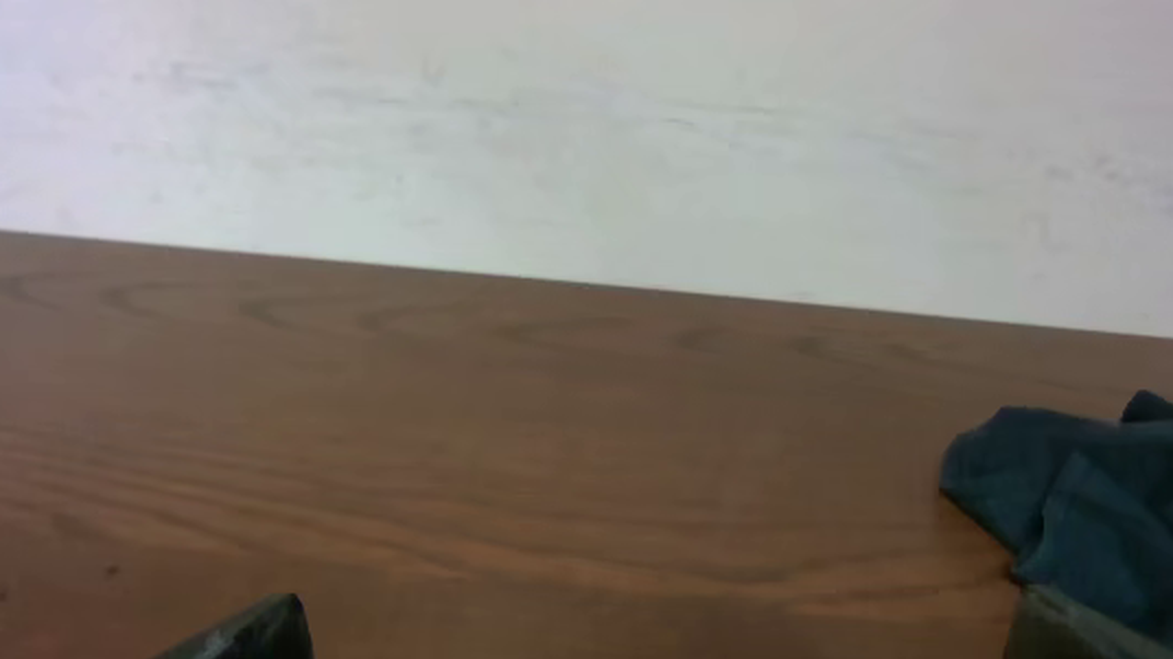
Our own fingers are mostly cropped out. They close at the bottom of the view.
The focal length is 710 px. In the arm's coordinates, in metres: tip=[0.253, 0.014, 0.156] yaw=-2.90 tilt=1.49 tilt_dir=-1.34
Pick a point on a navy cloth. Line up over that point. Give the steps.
Navy cloth: pixel (1167, 513)
Spot straight below the gripper: below the picture
Gap right in the picture: about 0.257 m
Gap up in the picture: about 0.204 m
Picture right, in the arm's axes = (cos(yaw), sin(yaw)) = (cos(-2.90), sin(-2.90)) = (-0.971, -0.239)
Picture up, in the arm's axes = (-sin(yaw), cos(yaw)) = (0.239, -0.971)
Move = gap right * picture right + gap up * picture up = 0.257 * (-0.971, -0.239) + 0.204 * (0.239, -0.971) = (-0.201, -0.260) m
Goal = tip + move = (0.253, 0.014) + (-0.201, -0.260) = (0.052, -0.246) m
Distance to move = sqrt((-0.201)^2 + (-0.260)^2) = 0.329 m
Lined up already (within 0.02 m)? 0.329 >= 0.02, so no
